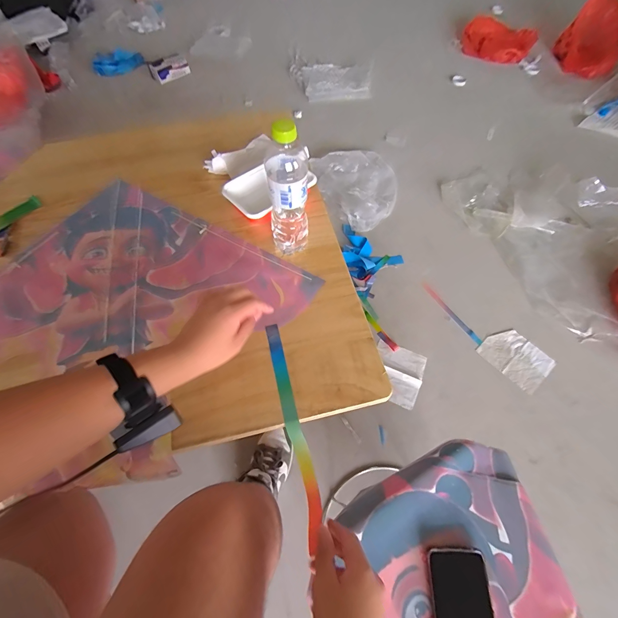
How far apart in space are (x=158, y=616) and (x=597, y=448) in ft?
3.628

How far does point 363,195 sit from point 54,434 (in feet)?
4.040

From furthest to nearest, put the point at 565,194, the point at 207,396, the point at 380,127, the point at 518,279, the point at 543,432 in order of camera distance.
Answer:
1. the point at 380,127
2. the point at 565,194
3. the point at 518,279
4. the point at 543,432
5. the point at 207,396

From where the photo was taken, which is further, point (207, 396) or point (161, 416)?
point (207, 396)

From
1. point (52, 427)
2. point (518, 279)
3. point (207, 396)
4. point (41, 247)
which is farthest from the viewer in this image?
point (518, 279)

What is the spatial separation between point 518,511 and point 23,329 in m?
0.847

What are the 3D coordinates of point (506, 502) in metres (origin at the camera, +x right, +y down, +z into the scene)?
(0.294, 0.289, 0.470)

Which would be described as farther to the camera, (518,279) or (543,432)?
(518,279)

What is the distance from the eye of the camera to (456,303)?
106.1 cm

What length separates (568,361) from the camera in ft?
3.236

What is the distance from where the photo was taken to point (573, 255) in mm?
1163

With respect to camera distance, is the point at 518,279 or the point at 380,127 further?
the point at 380,127

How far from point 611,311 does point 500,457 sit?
3.096ft

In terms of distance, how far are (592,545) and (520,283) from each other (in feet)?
2.439

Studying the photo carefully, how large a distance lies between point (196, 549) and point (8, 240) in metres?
0.726

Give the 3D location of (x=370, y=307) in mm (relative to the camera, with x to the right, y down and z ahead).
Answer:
(210, -7, 1079)

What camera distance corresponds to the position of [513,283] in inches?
43.37

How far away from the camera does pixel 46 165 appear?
76.3 cm

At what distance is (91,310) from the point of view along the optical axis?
1.787 ft

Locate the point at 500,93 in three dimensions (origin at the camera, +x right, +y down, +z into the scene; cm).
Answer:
(105.4, -118.6, 173.2)

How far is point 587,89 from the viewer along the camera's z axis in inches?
67.85

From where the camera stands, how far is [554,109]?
1635 millimetres

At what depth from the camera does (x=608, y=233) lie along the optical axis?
118.1 centimetres
